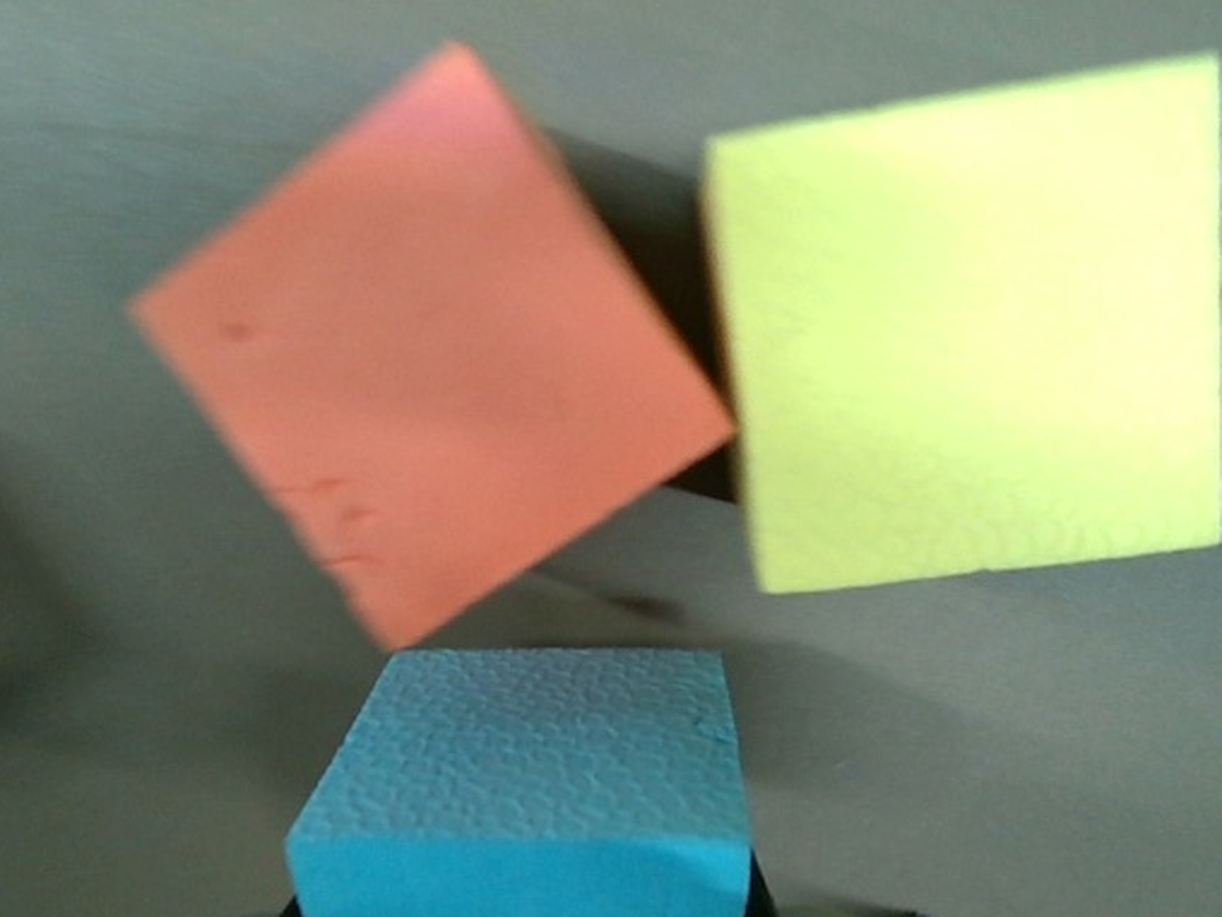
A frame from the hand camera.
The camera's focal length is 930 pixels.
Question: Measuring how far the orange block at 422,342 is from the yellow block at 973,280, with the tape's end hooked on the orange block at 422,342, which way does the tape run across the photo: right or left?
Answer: right

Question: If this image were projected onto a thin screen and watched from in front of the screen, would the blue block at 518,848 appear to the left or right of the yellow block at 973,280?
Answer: left

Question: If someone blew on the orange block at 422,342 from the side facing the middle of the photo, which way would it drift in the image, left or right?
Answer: left

